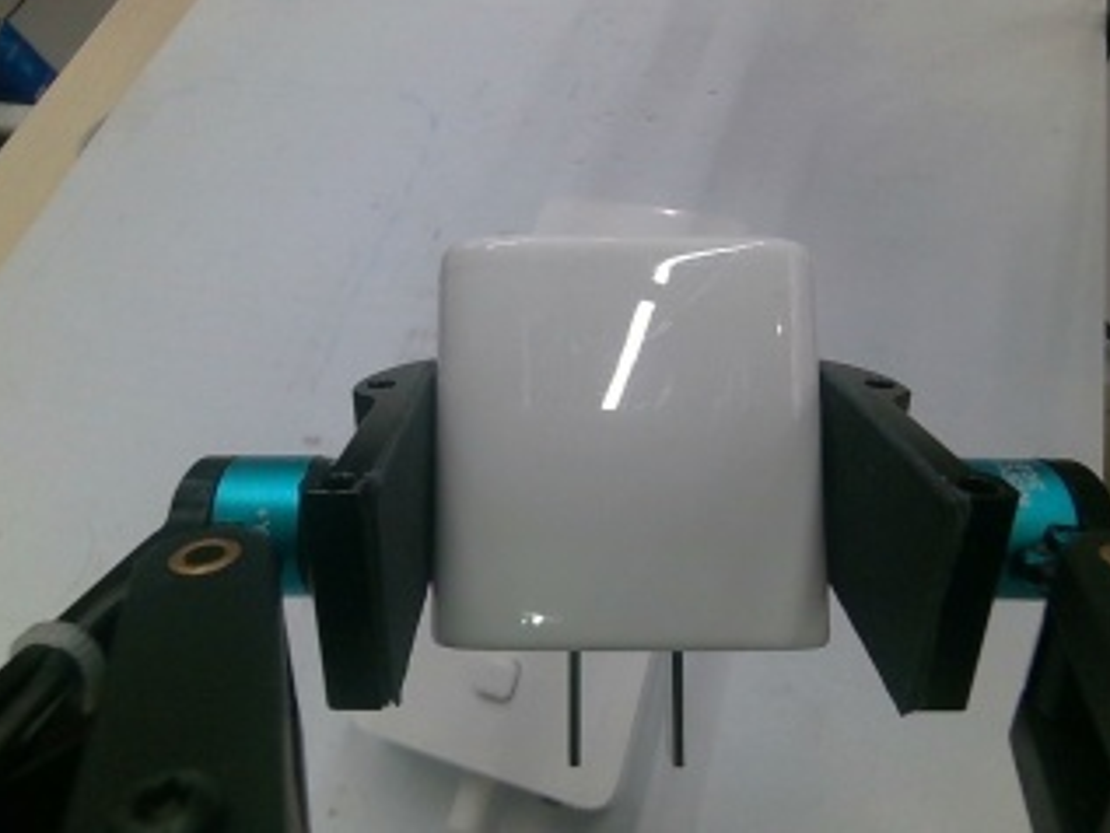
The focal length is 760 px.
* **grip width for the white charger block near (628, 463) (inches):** 1.9
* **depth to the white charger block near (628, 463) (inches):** 3.8
